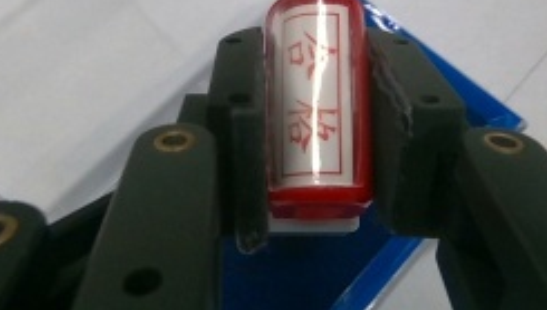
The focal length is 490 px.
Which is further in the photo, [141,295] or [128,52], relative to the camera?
[128,52]

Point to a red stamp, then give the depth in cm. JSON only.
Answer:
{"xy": [315, 110], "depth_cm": 9.9}

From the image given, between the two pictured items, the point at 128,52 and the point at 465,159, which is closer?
the point at 465,159

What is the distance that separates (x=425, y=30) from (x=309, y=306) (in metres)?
0.116

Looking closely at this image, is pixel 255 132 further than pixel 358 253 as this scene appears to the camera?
No

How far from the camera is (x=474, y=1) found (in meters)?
0.195

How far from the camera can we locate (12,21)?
197 mm

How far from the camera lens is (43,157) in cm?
18.0

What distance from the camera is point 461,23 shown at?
0.191 meters

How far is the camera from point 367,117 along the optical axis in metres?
0.102

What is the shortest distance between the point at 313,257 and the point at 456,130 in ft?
0.266

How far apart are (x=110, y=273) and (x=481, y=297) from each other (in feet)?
0.175

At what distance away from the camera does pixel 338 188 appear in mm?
97

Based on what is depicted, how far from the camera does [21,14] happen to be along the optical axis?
19.8 cm

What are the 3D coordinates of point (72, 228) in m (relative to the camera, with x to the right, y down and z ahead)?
(-0.031, 0.011, 0.076)

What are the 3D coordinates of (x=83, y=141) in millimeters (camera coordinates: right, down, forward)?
(-71, -5, 181)

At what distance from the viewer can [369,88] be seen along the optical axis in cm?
10.5

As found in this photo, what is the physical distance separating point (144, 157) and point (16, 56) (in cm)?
14.9
